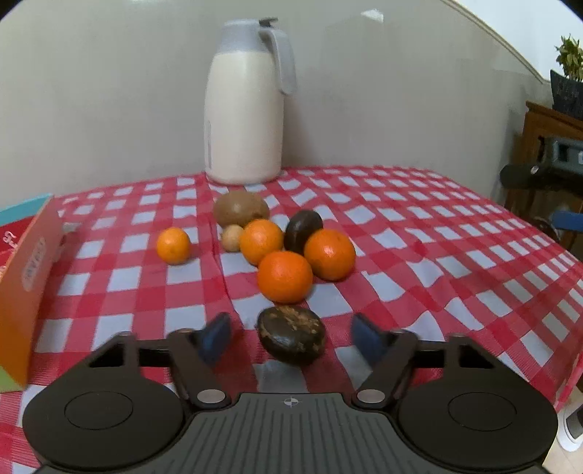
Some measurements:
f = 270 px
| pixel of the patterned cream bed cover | patterned cream bed cover not visible |
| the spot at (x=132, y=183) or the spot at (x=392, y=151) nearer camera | the spot at (x=132, y=183) |
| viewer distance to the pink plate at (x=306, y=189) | no pink plate in view |
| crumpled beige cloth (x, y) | not in view |
